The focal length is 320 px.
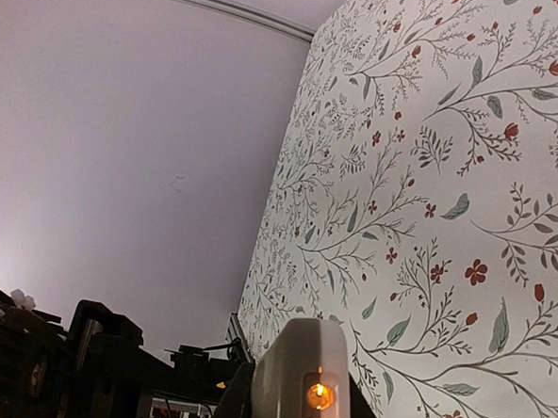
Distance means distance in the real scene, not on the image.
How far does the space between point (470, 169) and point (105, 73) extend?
2.482 feet

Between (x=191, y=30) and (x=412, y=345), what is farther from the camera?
(x=191, y=30)

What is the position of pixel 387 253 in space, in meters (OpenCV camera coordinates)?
(0.094, 0.039, 0.267)

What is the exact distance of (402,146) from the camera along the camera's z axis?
0.282 metres

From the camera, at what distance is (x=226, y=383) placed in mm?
493

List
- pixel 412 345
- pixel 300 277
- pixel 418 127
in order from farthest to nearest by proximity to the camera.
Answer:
pixel 300 277, pixel 418 127, pixel 412 345

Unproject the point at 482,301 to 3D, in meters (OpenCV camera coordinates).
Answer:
(0.122, 0.056, 0.162)

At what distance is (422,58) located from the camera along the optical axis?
27.3cm

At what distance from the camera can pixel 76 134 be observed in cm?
63.3

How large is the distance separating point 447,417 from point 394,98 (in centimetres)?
29.4

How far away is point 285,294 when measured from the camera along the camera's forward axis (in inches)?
18.65

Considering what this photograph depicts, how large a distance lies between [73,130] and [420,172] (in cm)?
72.2

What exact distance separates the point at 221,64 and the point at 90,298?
65.0 centimetres

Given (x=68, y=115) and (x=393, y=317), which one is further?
(x=68, y=115)

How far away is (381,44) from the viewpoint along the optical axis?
362mm

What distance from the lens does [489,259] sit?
165 millimetres

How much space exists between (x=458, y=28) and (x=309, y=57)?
0.504m

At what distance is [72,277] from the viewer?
657 millimetres

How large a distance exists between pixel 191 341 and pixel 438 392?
2.284 ft

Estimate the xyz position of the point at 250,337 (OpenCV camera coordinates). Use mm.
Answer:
(-56, 247, 585)

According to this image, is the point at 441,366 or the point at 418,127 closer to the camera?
the point at 441,366

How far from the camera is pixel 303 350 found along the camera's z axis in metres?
0.063

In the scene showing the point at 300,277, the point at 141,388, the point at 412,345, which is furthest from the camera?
the point at 300,277
